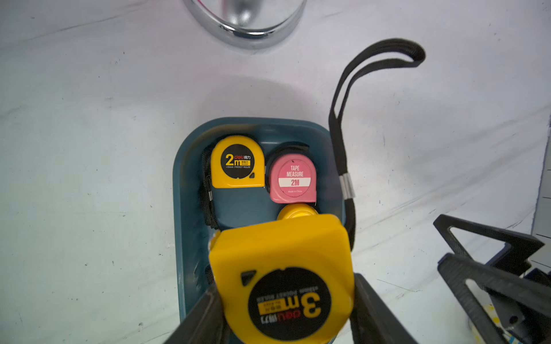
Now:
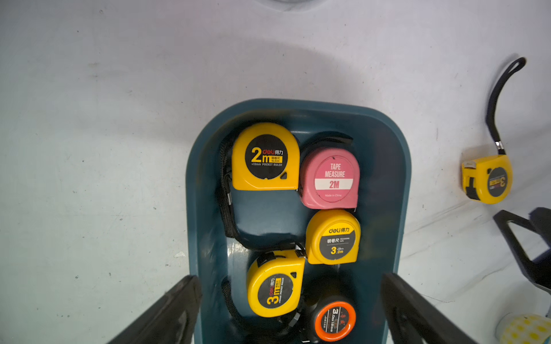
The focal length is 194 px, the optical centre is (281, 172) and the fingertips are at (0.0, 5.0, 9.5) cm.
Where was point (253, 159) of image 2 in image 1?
[227, 163]
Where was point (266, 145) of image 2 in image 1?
[236, 152]
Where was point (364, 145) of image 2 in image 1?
[317, 150]
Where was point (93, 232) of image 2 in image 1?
[101, 227]
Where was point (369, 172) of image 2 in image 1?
[324, 172]
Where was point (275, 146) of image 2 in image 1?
[244, 153]
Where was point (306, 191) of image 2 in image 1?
[272, 188]
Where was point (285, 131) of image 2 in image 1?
[252, 141]
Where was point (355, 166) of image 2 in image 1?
[312, 167]
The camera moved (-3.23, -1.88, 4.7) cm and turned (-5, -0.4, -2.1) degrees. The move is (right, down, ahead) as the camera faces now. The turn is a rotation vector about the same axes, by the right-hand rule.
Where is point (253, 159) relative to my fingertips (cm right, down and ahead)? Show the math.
Match in image 1: (227, 163)
Lens distortion: small
Without the rotation = (227, 163) rotated by (5, 0.4, 2.1) degrees = (229, 144)
Shift in x = 229 − 253 = -24 px
Pixels from centre = 229 − 281 = -52 px
Depth = (focal length × move right − pixels from centre × move ahead) ÷ shift = (194 × (-3.23) − (-52) × 4.7) ÷ (-24) = (-626.62 − (-244.4)) ÷ (-24) = -382.22 ÷ (-24) = 15.9 cm
Right of the camera = (x − centre x) × depth ÷ focal length = (253 − 281) × 15.9 ÷ 194 = -2.3 cm
Down from the camera = (y − centre y) × depth ÷ focal length = (159 − 172) × 15.9 ÷ 194 = -1.1 cm
Offset = (right, down, depth) − fingertips = (-2.3, -1.1, 15.9) − (0.0, 5.0, 9.5) = (-2.3, -6.1, 6.4) cm
Between the fingers? no
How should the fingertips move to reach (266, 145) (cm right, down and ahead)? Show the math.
Match in image 1: (236, 152)
Lens distortion: small
Without the rotation = (236, 152) rotated by (5, 0.4, 2.1) degrees = (238, 133)
Shift in x = 238 − 266 = -28 px
Pixels from centre = 238 − 281 = -43 px
Depth = (focal length × move right − pixels from centre × move ahead) ÷ shift = (194 × (-3.23) − (-43) × 4.7) ÷ (-28) = (-626.62 − (-202.1)) ÷ (-28) = -424.52 ÷ (-28) = 15.2 cm
Right of the camera = (x − centre x) × depth ÷ focal length = (266 − 281) × 15.2 ÷ 194 = -1.2 cm
Down from the camera = (y − centre y) × depth ÷ focal length = (145 − 172) × 15.2 ÷ 194 = -2.1 cm
Offset = (right, down, depth) − fingertips = (-1.2, -2.1, 15.2) − (0.0, 5.0, 9.5) = (-1.2, -7.1, 5.7) cm
Between the fingers? no
